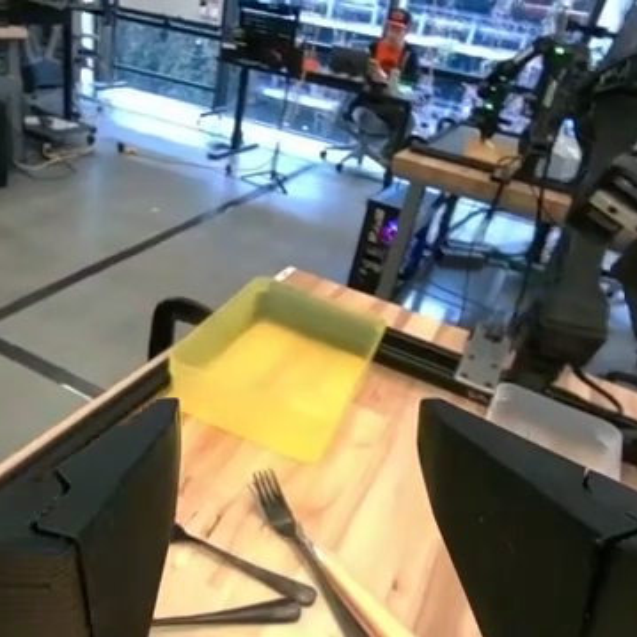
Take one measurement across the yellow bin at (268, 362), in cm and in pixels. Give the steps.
Physical span ≈ 20.6 cm
Edge pixels: (196, 327), (353, 397)
Span in pixels = √((353 - 196)² + (397 - 327)²) = 172 px
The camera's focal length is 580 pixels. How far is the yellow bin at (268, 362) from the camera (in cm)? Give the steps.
Depth = focal length × physical span / span in pixels = 580 × 20.6 / 172 = 69.5 cm
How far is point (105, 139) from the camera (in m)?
4.478
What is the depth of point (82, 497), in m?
0.068
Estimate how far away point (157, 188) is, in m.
3.678
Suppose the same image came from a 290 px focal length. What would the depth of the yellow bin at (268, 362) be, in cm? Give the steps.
Depth = focal length × physical span / span in pixels = 290 × 20.6 / 172 = 34.7 cm
